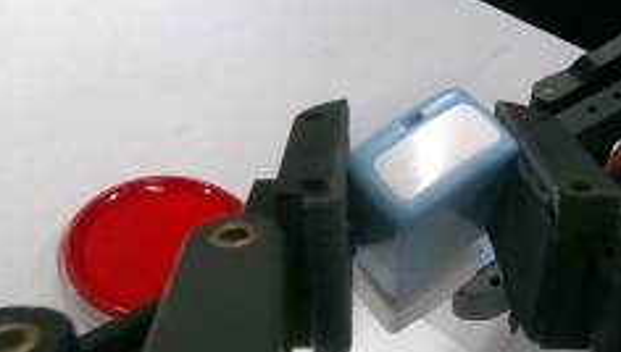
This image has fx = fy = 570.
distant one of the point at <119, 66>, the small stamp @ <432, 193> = The point at <119, 66>.
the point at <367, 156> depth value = 0.093 m.
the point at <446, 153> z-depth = 0.093 m.
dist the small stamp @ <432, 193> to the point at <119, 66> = 0.290 m.
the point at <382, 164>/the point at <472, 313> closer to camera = The point at <382, 164>.
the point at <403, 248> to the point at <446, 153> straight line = 0.017 m.
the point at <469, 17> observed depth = 0.483 m.
